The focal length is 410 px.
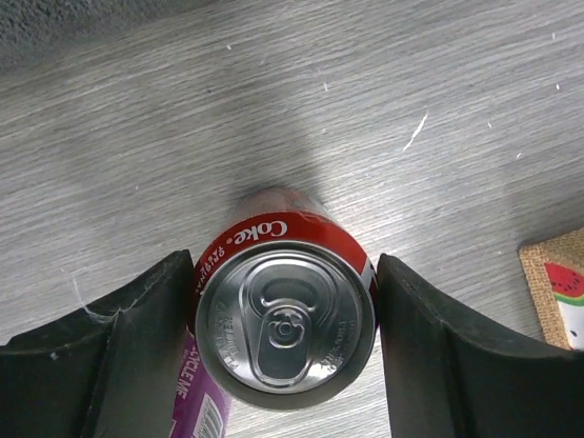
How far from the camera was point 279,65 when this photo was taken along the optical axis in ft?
0.720

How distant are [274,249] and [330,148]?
0.120 metres

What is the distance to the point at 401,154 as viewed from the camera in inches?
9.05

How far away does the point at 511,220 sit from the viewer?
9.41 inches

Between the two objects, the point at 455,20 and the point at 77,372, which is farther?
the point at 455,20

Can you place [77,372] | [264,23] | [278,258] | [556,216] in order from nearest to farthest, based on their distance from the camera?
1. [77,372]
2. [278,258]
3. [264,23]
4. [556,216]

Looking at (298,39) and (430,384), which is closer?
(430,384)

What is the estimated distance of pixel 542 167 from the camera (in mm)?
235

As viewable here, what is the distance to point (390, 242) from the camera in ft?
0.779

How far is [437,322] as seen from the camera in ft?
0.283

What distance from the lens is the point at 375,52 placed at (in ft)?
0.724

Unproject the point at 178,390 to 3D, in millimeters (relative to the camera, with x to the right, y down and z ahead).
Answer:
(-50, 75, 181)

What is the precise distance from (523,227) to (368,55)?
0.438ft

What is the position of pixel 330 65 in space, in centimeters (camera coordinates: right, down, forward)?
(2.1, -8.2, 22.1)

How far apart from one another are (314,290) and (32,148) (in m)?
0.186

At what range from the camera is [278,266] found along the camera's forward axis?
122mm

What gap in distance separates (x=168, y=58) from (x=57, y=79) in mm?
61
